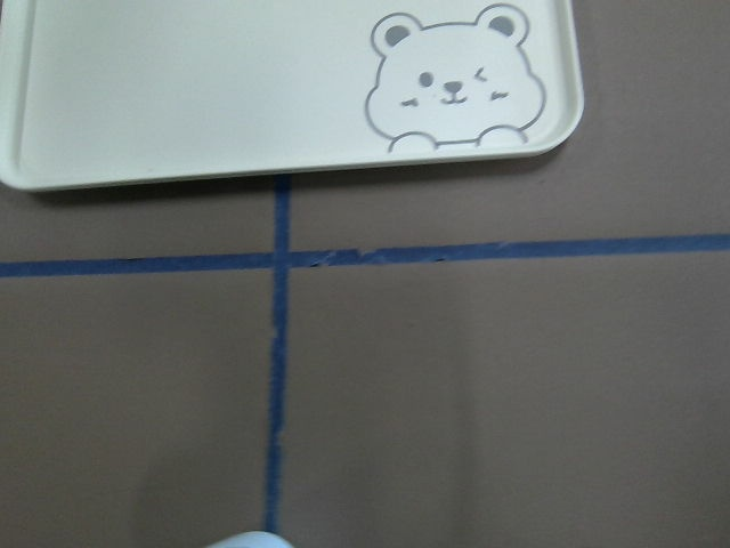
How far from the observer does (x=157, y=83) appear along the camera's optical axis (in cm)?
35.6

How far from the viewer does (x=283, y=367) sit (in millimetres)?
314

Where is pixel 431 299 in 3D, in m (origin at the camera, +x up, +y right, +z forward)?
(-0.016, 0.039, 0.315)

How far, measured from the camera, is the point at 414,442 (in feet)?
0.984

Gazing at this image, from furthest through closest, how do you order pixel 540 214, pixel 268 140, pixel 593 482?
1. pixel 268 140
2. pixel 540 214
3. pixel 593 482

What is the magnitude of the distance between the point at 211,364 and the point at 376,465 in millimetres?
114

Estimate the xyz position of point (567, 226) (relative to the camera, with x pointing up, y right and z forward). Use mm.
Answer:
(28, 121, 318)

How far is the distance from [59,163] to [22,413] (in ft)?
0.528

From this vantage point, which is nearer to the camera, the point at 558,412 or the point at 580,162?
the point at 558,412

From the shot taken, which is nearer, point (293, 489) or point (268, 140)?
point (293, 489)

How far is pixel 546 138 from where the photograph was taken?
1.071 ft

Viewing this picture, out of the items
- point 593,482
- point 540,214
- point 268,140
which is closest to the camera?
point 593,482

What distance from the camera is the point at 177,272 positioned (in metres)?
0.331

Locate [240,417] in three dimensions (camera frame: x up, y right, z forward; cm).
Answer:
(-8.5, -7.4, 31.0)

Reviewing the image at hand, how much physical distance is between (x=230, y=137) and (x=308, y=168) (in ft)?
0.197

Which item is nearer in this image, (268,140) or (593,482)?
(593,482)

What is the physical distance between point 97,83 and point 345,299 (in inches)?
8.98

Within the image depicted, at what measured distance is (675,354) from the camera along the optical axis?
0.981 ft

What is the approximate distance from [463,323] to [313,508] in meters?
0.136

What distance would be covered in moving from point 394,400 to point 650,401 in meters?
0.144

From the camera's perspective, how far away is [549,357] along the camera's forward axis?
30.4 cm

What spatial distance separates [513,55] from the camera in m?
0.340

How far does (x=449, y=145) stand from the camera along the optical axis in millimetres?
331
